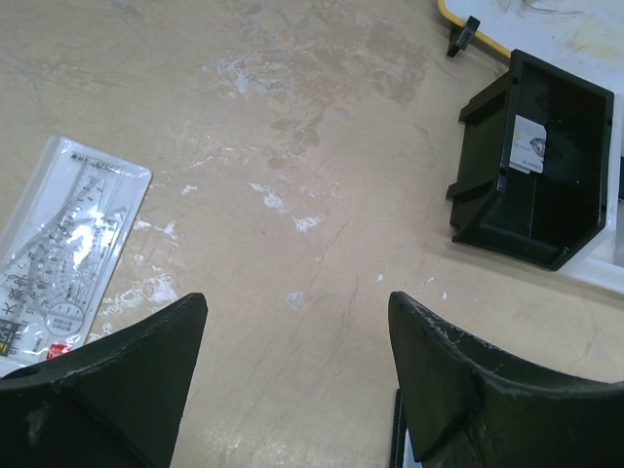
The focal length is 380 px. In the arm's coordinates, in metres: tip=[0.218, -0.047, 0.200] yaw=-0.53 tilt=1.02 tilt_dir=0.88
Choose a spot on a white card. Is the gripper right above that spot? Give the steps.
White card: at (529, 134)
Going straight down, the gripper lands at: (250, 302)
Offset right in the picture ≈ 0.303 m
Offset up in the picture ≈ 0.186 m
Picture right, in the arm's axes = (cos(yaw), sin(yaw)) = (cos(-0.53), sin(-0.53)) = (0.863, -0.506)
Picture up, in the arm's axes = (-sin(yaw), cos(yaw)) = (0.506, 0.863)
Move = offset right × picture right + offset up × picture up = 0.303 × (0.863, -0.506) + 0.186 × (0.506, 0.863) = (0.356, 0.007) m
Target = tip + move = (0.218, -0.047) + (0.356, 0.007) = (0.574, -0.040) m
Length of the move = √(0.356² + 0.007²) = 0.356 m
Lined up (within 0.02 m)? 0.356 ≥ 0.02, so no
